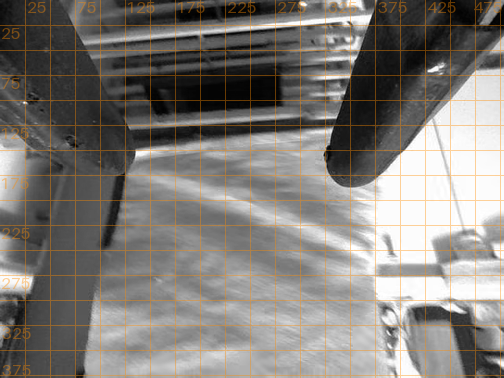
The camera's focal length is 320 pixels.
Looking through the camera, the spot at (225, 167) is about 388 millimetres away.
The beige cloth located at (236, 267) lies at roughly 337 millimetres from the camera.
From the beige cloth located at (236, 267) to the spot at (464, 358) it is 929 millimetres.
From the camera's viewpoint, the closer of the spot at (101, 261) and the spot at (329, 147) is the spot at (329, 147).
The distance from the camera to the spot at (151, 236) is 363 millimetres.
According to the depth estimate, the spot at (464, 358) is 907 millimetres from the camera.
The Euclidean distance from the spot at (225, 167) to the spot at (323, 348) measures 223 millimetres.
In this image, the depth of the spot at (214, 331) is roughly 313 millimetres.
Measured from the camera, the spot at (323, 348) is 303 millimetres away.
